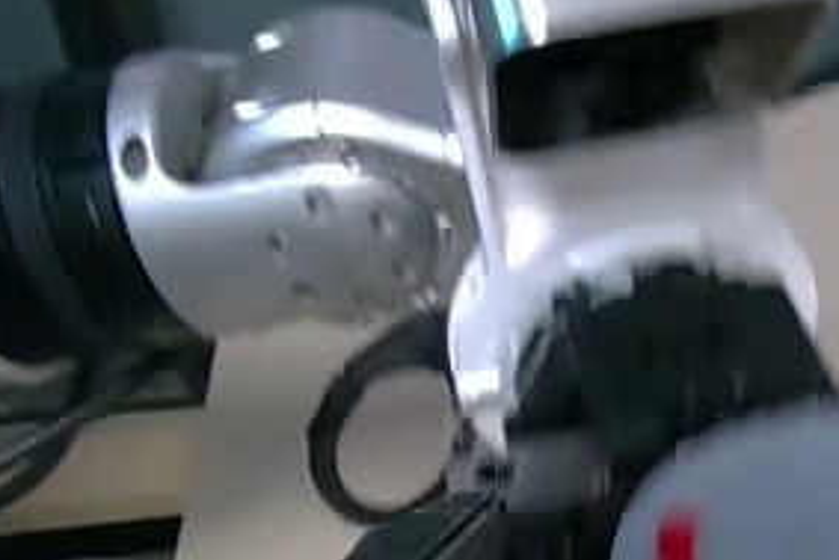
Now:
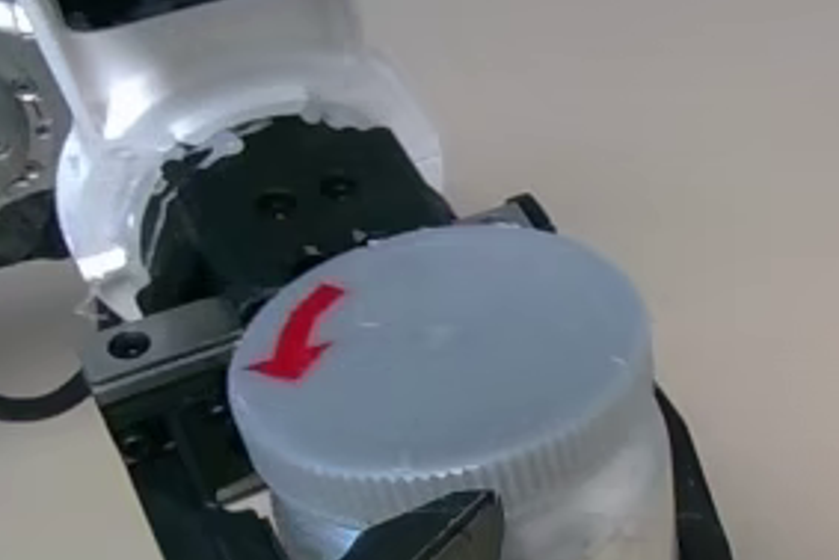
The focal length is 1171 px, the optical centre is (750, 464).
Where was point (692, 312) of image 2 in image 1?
out of view
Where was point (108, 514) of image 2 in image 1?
out of view
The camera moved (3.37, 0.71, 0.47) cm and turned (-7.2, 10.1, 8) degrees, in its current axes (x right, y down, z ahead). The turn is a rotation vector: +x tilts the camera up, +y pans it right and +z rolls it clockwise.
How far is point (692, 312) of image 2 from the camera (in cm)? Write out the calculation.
Same point in image 1: out of view, so can't triangulate
Depth by eye: about 47.4 cm
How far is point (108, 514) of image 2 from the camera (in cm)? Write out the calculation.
Same point in image 1: out of view, so can't triangulate
Depth by eye: about 38.7 cm
